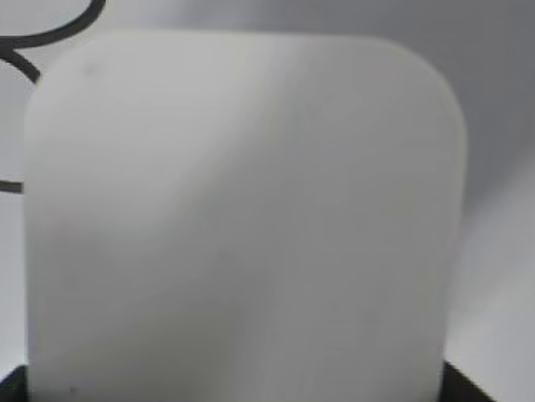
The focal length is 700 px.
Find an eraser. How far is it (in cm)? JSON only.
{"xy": [246, 228], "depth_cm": 10.0}
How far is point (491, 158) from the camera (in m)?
0.188
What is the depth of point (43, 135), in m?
0.098
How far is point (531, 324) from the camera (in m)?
0.202
